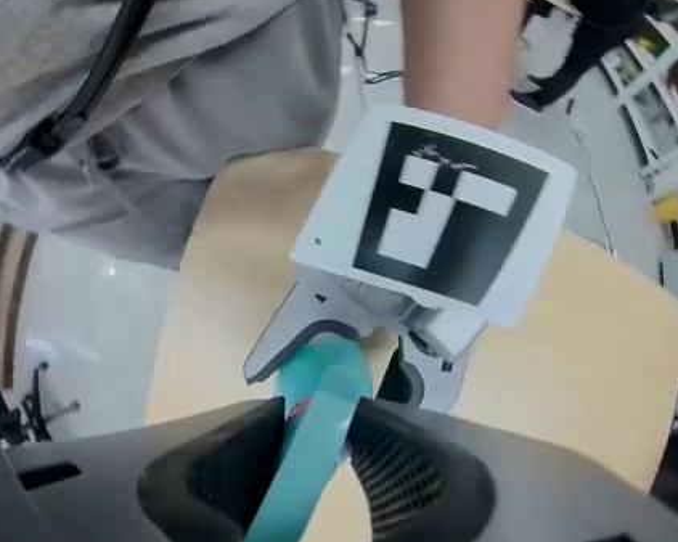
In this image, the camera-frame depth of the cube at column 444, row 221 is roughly 8.6 cm.
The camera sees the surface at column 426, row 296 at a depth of 9.7 cm.
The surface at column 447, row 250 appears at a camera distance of 8.9 cm.
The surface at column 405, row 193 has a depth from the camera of 8.7 cm.
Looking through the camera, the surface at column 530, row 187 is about 7.9 cm away.
